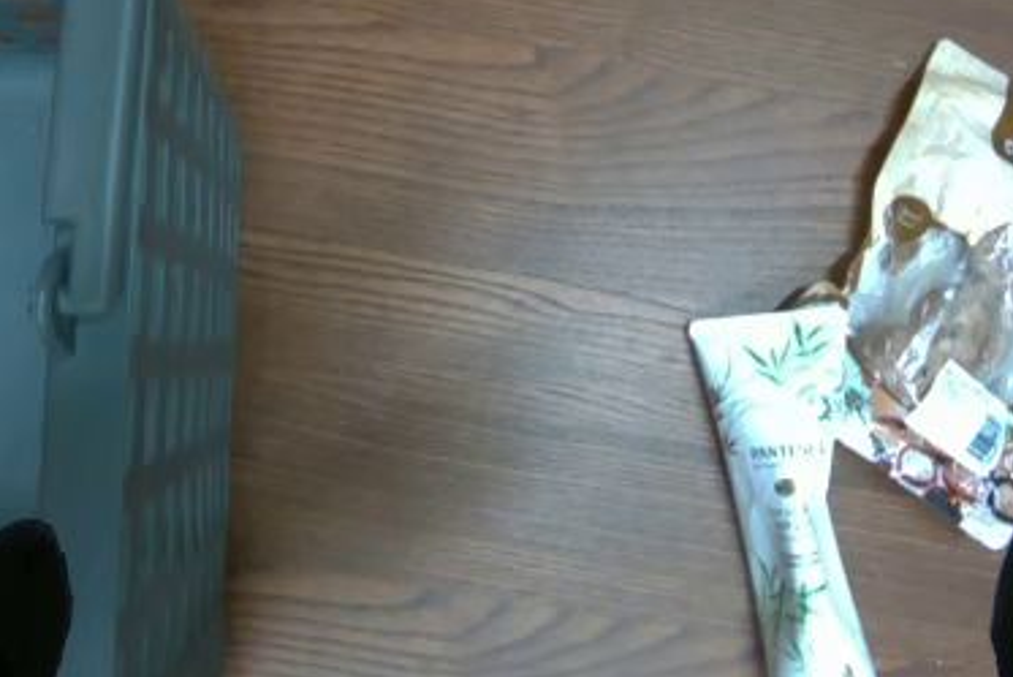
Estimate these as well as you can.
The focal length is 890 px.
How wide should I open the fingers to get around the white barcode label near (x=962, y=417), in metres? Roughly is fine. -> I'd estimate 0.05 m.
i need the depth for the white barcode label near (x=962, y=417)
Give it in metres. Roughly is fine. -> Looks like 0.44 m.
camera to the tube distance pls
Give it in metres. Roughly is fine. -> 0.43 m from the camera.
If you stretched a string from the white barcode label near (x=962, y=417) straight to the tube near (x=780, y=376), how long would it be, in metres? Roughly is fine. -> Best guess: 0.09 m.
